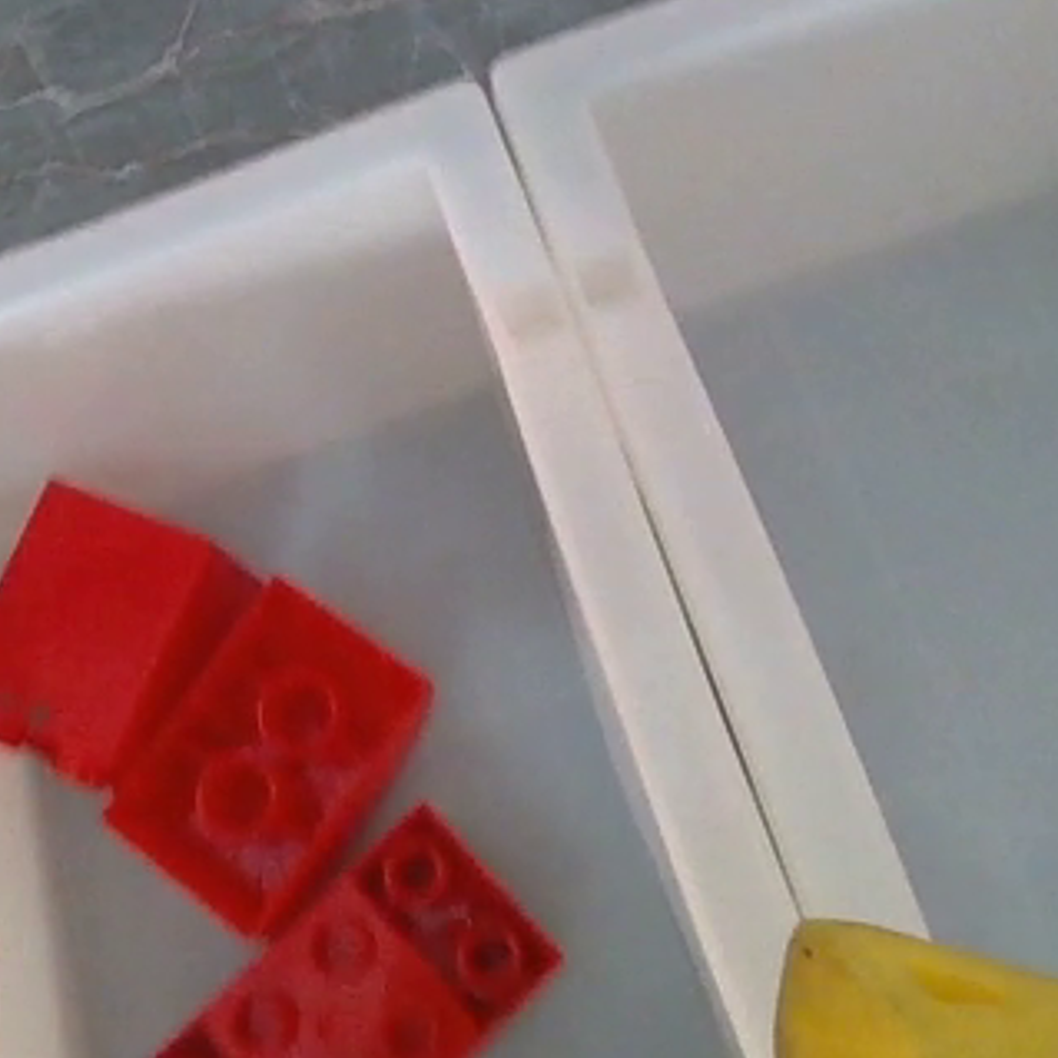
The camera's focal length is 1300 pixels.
(1) Someone told to hand over the left one of the red two-stud brick at pixel (114, 605) and the red lego at pixel (283, 741), as seen in this photo, gives the red two-stud brick at pixel (114, 605). Was that wrong?
1. yes
2. no
Solution: 2
(2) Swiping on a touchscreen showing this image from the red lego at pixel (283, 741) straight over to the red two-stud brick at pixel (114, 605), would the swipe go left or right?
1. right
2. left
Solution: 2
